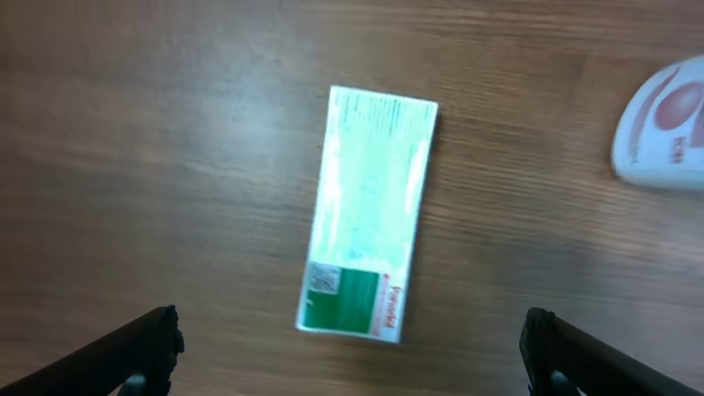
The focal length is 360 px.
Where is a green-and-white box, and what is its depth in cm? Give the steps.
Location: (380, 127)
Edge pixels: (345, 334), (384, 95)
Size in the image = √((384 - 345)² + (334 - 95)²) = 242 px
Real size ≈ 12.1 cm
Distance = focal length × real size / size in the image = 360 × 12.1 / 242 = 18.0 cm
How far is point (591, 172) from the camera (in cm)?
19.2
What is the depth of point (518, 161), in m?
0.194
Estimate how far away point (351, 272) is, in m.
0.178
